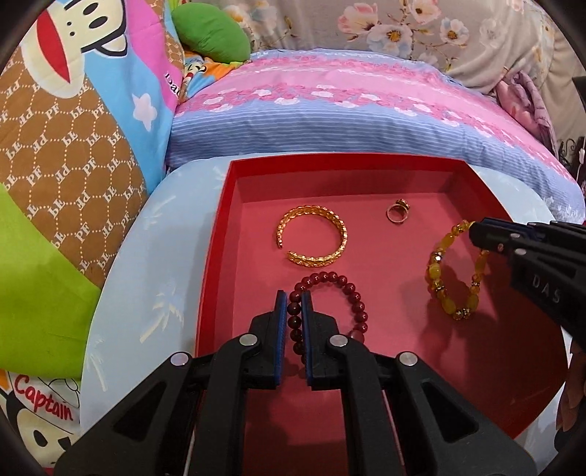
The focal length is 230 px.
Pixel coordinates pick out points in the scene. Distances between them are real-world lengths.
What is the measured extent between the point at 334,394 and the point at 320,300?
0.066 meters

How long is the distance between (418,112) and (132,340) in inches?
18.99

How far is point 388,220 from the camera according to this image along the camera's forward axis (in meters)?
0.193

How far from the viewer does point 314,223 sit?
19.4 cm

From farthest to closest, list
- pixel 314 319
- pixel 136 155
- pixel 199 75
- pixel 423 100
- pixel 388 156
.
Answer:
pixel 199 75 → pixel 423 100 → pixel 136 155 → pixel 388 156 → pixel 314 319

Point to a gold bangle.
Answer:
(311, 238)

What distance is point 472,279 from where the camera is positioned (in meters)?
0.144

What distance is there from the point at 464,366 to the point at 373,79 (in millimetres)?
612

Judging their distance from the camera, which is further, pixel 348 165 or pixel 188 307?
pixel 348 165

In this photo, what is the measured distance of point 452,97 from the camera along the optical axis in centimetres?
44.4

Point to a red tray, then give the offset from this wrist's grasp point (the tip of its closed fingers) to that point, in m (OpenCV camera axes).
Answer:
(216,255), offset (-0.046, -0.024, 0.000)

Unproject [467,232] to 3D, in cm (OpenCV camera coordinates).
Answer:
(18.0, -0.6, 18.1)

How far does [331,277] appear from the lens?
15.8cm

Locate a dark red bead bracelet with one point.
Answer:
[352, 292]

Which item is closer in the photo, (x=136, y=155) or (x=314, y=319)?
(x=314, y=319)

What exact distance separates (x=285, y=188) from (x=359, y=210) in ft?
0.235

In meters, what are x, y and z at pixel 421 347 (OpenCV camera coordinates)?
(0.088, 0.075, 0.123)

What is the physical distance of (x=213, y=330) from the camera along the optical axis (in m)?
0.110

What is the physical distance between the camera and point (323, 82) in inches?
15.19

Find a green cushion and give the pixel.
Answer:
(212, 32)

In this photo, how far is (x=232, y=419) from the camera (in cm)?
3.9

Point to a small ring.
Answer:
(397, 212)
